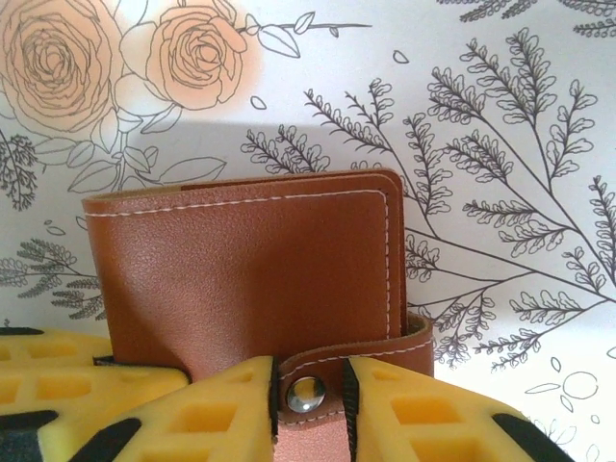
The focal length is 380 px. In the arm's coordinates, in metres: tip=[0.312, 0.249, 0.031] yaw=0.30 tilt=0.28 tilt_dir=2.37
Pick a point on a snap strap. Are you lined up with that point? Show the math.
Snap strap: at (322, 371)
Where the gripper would land: (315, 373)
Error right in the image ≈ 0.002 m
Error up in the image ≈ 0.004 m
Image right, in the arm's axes = (cos(yaw), sin(yaw)) = (cos(0.30), sin(0.30)) = (0.955, 0.296)
Image up, in the arm's axes = (-sin(yaw), cos(yaw)) = (-0.296, 0.955)
Move = error right · image right + error up · image up = 0.002 · (0.955, 0.296) + 0.004 · (-0.296, 0.955) = (0.001, 0.004) m
New position = tip + move = (0.312, 0.249) + (0.001, 0.004) = (0.313, 0.253) m
Distance to move = √(0.001² + 0.004²) = 0.004 m
Lined up (within 0.02 m)? 0.004 < 0.02, so yes
